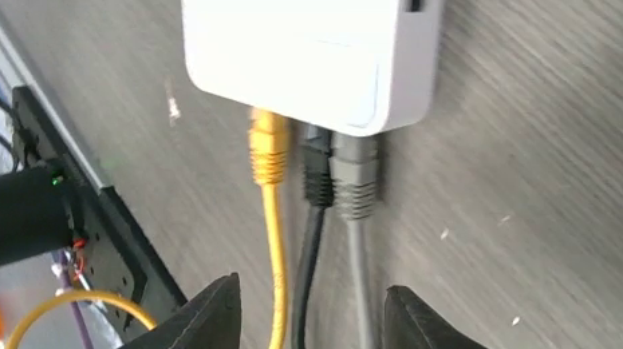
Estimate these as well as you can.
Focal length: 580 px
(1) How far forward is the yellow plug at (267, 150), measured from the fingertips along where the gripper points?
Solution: 0.081 m
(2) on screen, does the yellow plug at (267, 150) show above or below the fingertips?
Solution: above
